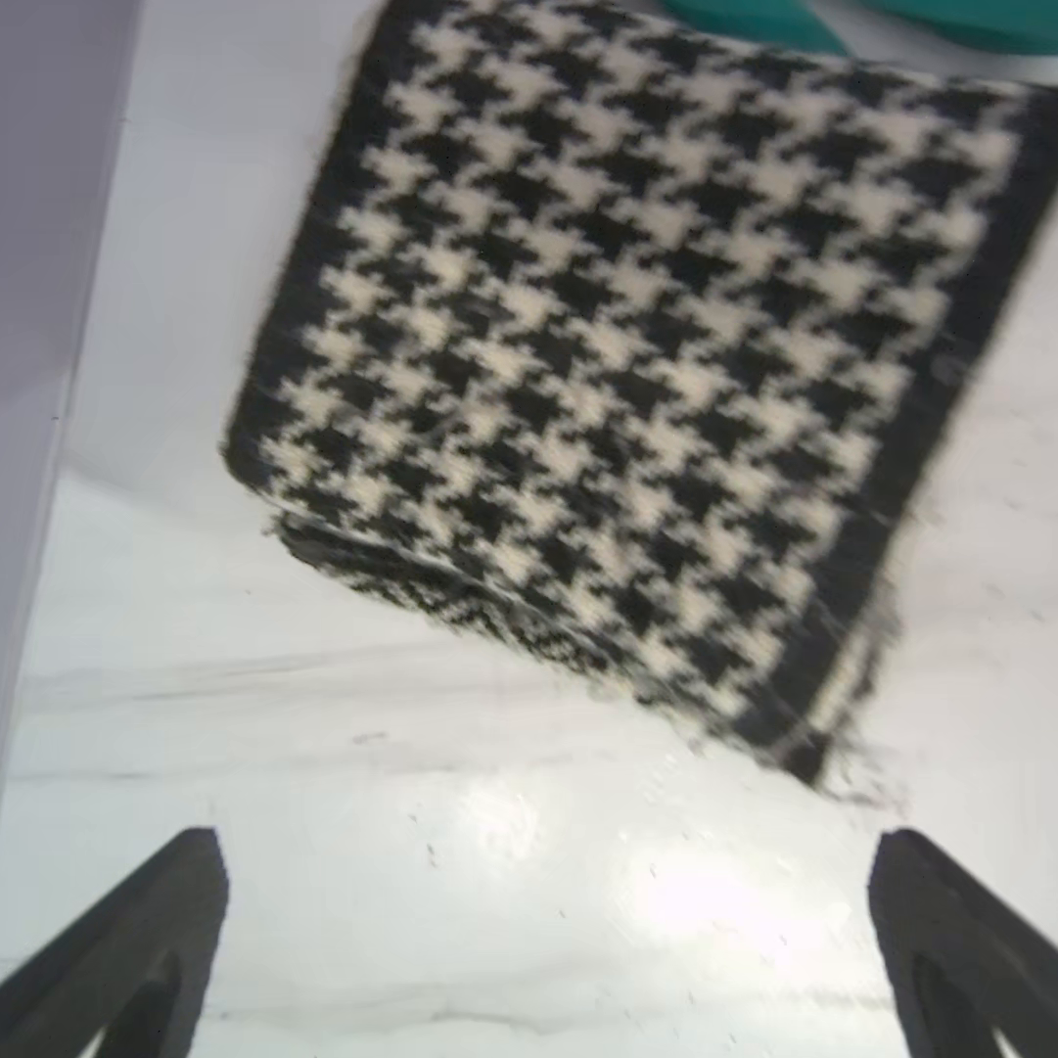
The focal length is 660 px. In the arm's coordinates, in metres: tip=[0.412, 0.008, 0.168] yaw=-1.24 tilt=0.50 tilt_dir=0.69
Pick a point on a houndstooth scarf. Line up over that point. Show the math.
Houndstooth scarf: at (660, 252)
Going straight down, the gripper lands at: (629, 669)
Gap right in the picture ≈ 0.011 m
Gap up in the picture ≈ 0.116 m
Picture right, in the arm's axes = (cos(yaw), sin(yaw)) = (cos(-1.24), sin(-1.24)) = (0.325, -0.946)
Picture up, in the arm's axes = (-sin(yaw), cos(yaw)) = (0.946, 0.325)
Move = gap right × picture right + gap up × picture up = 0.011 × (0.325, -0.946) + 0.116 × (0.946, 0.325) = (0.113, 0.027) m
Goal = tip + move = (0.412, 0.008) + (0.113, 0.027) = (0.525, 0.035) m
Distance to move = √(0.113² + 0.027²) = 0.116 m
Lined up before the move (within 0.02 m)? 0.116 ≥ 0.02, so no
